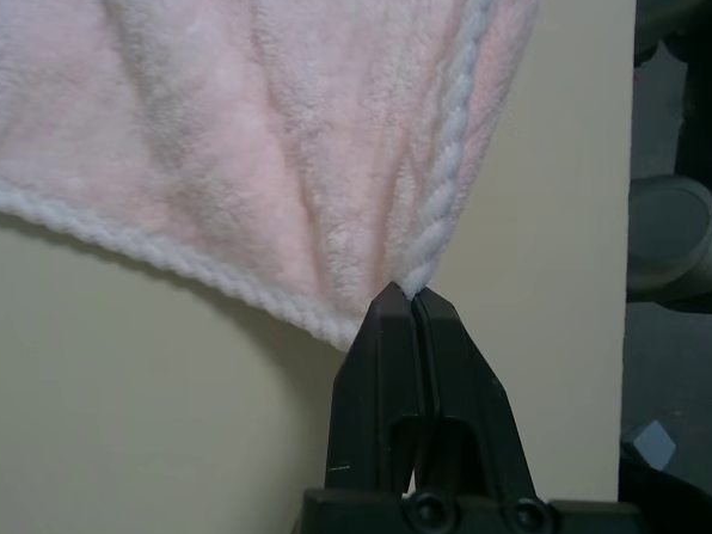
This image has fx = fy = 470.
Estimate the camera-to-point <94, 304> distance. approx. 15.8 cm
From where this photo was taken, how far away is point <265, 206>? approx. 15.5 cm
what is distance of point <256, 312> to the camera approx. 15.9 cm
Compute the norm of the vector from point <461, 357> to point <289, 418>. approx. 8.3 cm
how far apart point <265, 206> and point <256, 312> approx. 3.6 cm
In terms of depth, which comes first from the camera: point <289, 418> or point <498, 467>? point <498, 467>
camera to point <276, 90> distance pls approx. 16.0 cm
